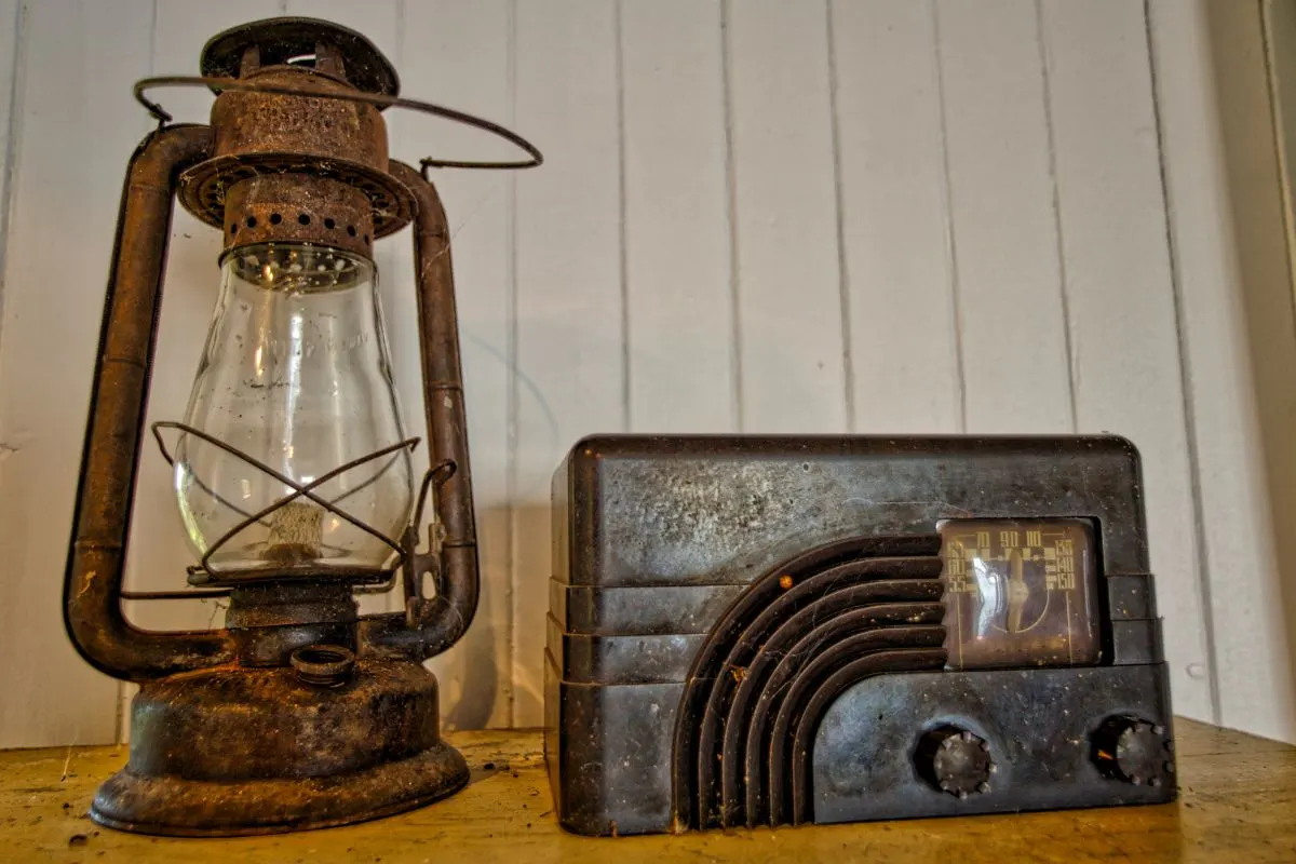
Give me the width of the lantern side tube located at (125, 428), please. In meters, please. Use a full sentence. A grasp on the lantern side tube located at (125, 428) requires a jaw opening of about 0.024 m.
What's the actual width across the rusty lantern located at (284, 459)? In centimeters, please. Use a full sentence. The width of the rusty lantern located at (284, 459) is 17.0 cm.
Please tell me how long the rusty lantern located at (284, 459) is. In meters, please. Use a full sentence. Taking its longest dimension, the rusty lantern located at (284, 459) measures about 0.360 m.
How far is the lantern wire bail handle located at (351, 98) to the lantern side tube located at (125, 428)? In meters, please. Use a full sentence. The vector from the lantern wire bail handle located at (351, 98) to the lantern side tube located at (125, 428) has a length of 0.175 m.
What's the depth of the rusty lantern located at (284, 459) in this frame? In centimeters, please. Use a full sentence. The distance from the camera to the rusty lantern located at (284, 459) is 52.4 cm.
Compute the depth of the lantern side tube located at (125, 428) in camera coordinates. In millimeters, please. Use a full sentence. Along the camera's viewing axis, the lantern side tube located at (125, 428) is 482 mm out.
